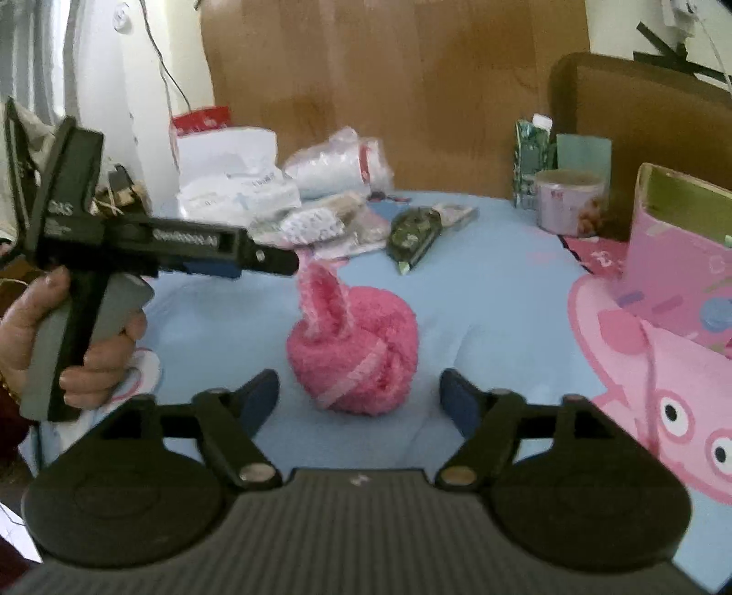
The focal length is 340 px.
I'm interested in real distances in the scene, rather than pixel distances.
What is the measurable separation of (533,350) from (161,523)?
0.523ft

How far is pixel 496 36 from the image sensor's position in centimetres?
33.3

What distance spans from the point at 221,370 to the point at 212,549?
0.14 m

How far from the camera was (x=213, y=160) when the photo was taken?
35.6 centimetres

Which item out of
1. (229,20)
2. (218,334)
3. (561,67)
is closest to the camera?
(218,334)

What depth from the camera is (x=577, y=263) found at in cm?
21.7

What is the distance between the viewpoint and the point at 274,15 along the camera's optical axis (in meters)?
0.47

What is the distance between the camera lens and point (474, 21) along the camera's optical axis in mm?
335

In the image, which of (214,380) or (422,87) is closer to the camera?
(214,380)

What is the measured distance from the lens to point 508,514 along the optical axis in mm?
44

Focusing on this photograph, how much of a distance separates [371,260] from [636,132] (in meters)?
0.38

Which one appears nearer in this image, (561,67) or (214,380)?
(214,380)

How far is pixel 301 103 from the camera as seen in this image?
543mm

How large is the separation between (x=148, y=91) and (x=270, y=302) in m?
0.87

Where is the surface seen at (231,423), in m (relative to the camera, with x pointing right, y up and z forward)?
(-0.031, -0.031, 0.072)

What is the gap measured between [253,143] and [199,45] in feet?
1.83

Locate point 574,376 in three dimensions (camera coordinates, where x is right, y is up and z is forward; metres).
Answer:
(0.095, -0.037, 0.128)

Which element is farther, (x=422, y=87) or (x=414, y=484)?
(x=422, y=87)

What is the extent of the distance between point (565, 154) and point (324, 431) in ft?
1.31

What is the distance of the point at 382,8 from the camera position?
38.2cm

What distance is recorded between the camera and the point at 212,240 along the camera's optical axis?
0.14 metres

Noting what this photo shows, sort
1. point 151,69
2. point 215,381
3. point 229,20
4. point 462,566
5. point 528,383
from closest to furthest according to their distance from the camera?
point 462,566 < point 528,383 < point 215,381 < point 229,20 < point 151,69

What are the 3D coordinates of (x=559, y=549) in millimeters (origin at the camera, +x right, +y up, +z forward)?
(29, -38, 33)
